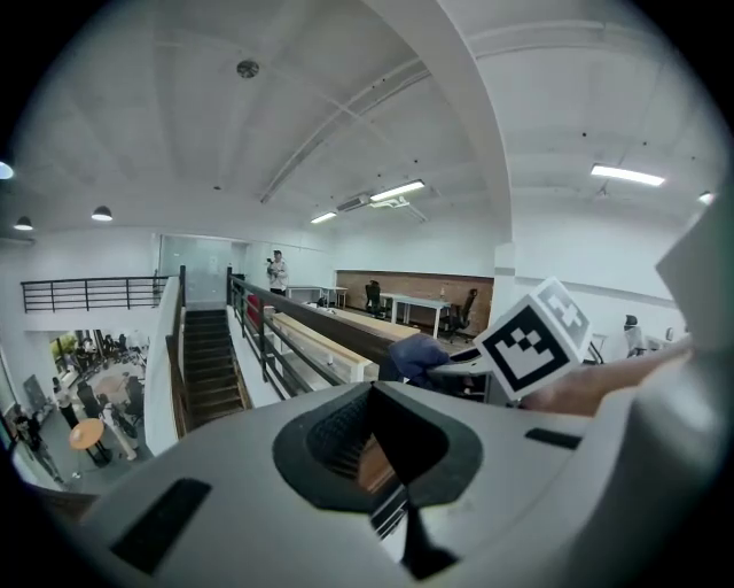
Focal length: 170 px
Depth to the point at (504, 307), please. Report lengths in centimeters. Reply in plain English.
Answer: The z-distance from the camera to the point at (504, 307) is 326 cm.
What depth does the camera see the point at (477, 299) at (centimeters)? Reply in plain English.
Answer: The depth of the point at (477, 299) is 373 cm.
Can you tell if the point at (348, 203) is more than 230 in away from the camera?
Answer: no
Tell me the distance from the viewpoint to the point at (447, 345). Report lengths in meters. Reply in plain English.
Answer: The depth of the point at (447, 345) is 3.56 m.
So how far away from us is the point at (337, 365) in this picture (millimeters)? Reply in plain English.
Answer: Measured from the camera, the point at (337, 365) is 2338 mm away.
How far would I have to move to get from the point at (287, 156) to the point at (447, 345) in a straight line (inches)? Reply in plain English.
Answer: The real-world distance between the point at (287, 156) and the point at (447, 345) is approximately 210 in.
